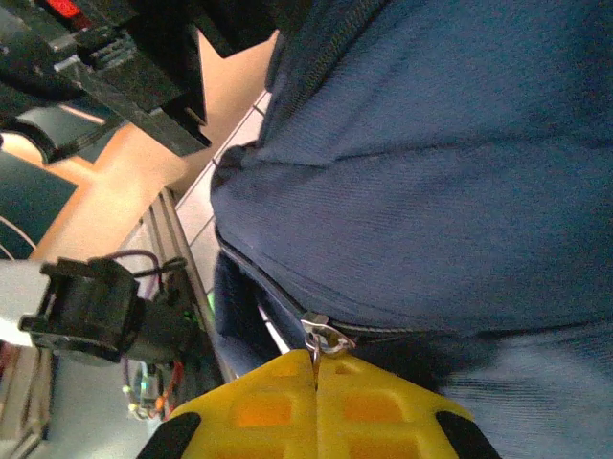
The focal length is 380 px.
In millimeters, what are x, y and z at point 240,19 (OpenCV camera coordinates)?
(-18, -61, 106)

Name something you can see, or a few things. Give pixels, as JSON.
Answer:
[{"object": "backpack", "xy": [432, 171]}]

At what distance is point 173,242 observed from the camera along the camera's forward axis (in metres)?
0.539

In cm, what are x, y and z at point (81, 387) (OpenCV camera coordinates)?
(-32.8, 22.6, 54.8)

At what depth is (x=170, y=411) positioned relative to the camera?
38.5 cm

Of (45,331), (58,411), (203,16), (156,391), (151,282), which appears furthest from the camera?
(58,411)

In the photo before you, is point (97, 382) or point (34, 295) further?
point (97, 382)

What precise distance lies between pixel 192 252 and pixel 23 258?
32.0 cm

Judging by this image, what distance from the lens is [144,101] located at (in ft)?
0.274

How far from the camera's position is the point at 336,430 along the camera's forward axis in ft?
0.191

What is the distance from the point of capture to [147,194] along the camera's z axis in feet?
2.128

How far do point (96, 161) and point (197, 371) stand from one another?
0.385 m

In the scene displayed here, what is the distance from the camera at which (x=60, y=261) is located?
32.9cm

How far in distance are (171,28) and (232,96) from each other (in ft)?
1.838

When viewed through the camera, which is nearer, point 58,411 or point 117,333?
point 117,333

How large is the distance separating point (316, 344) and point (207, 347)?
1.095 ft

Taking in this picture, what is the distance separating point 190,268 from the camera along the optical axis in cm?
47.9

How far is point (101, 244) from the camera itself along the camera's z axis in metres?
0.654
